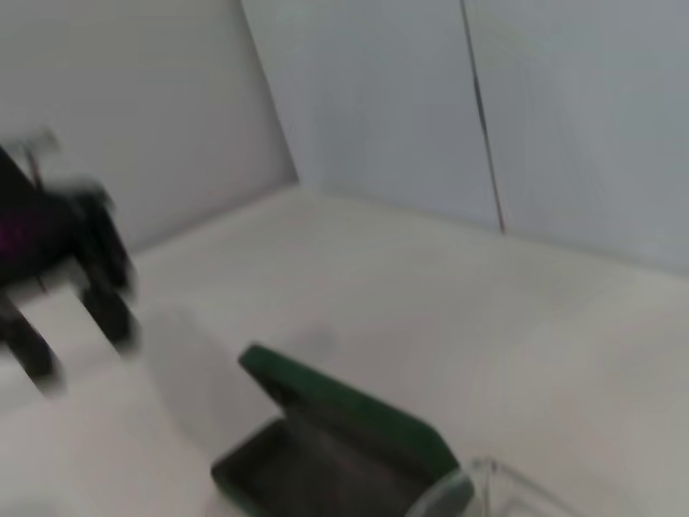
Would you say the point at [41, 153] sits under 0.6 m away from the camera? no
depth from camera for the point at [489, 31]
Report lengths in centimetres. approximately 53.7 cm
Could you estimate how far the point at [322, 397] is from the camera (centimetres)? approximately 36.5 cm
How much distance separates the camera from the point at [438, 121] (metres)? approximately 0.636 m
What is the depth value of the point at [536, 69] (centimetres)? approximately 51.7 cm
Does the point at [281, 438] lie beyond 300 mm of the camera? yes
